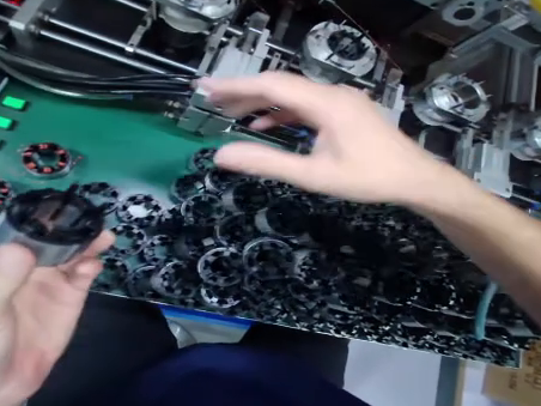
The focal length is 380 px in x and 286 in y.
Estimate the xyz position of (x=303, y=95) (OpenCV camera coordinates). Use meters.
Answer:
(0.020, -0.089, 0.230)

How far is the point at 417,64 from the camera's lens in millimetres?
829

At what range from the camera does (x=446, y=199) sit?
0.241 meters

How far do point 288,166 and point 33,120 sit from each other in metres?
0.383

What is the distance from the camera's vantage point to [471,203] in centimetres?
24.3

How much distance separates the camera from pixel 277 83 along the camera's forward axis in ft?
0.765

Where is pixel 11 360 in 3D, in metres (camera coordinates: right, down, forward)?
(-0.151, 0.120, 0.214)

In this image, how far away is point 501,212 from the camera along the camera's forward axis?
246 millimetres

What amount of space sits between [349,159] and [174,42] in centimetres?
37.1

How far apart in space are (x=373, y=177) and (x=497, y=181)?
343 mm

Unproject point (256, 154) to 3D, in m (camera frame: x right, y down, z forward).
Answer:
(-0.010, -0.040, 0.232)

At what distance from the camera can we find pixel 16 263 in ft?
0.576

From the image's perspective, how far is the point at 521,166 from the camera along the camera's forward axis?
0.780m

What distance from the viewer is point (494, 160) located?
1.654 ft

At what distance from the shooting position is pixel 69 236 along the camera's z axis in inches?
7.35
